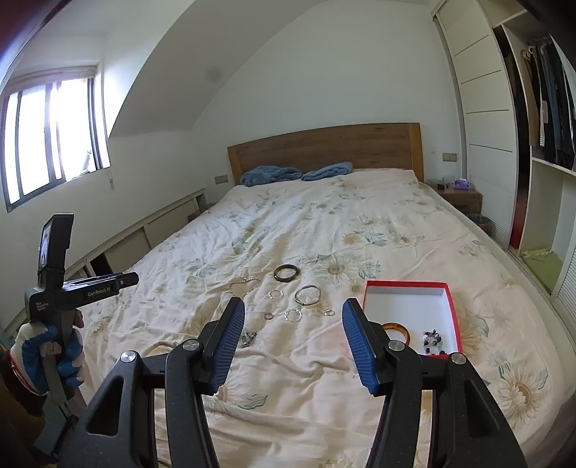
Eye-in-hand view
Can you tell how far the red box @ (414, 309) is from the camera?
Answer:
44.0 centimeters.
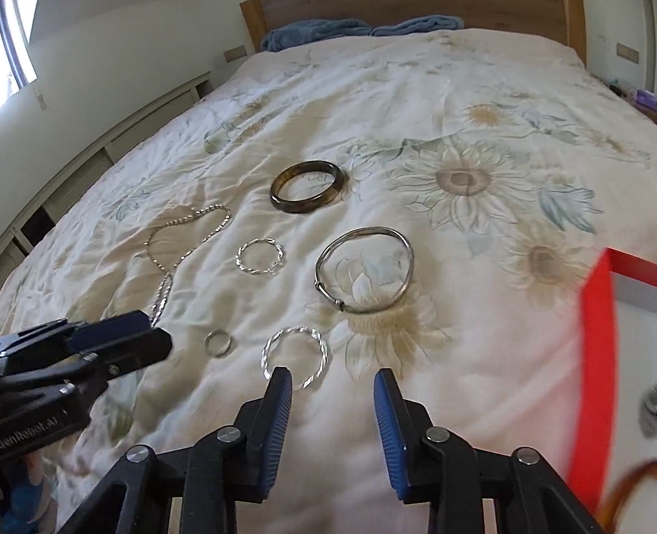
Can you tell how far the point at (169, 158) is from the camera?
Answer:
56.2 centimeters.
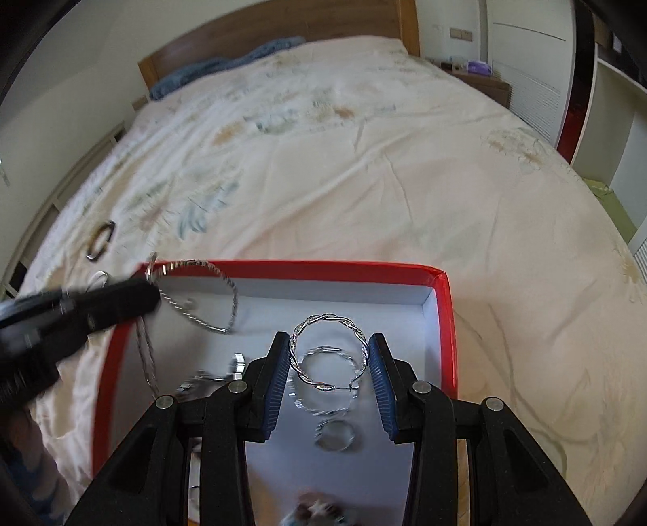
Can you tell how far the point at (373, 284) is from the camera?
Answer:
13.1 centimeters.
